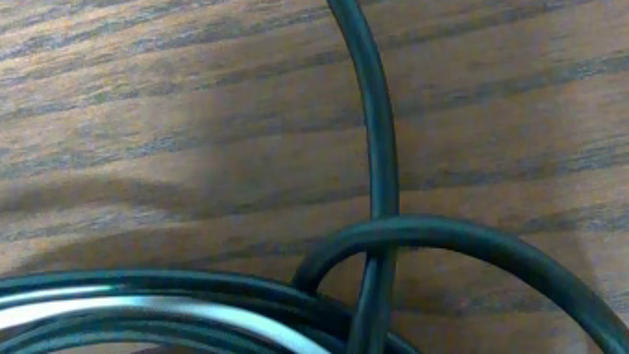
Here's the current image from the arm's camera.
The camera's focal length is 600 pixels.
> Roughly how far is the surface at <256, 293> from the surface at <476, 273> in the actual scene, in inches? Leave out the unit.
1.5
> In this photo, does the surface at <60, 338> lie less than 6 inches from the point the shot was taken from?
yes
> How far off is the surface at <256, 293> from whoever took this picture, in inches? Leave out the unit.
4.1
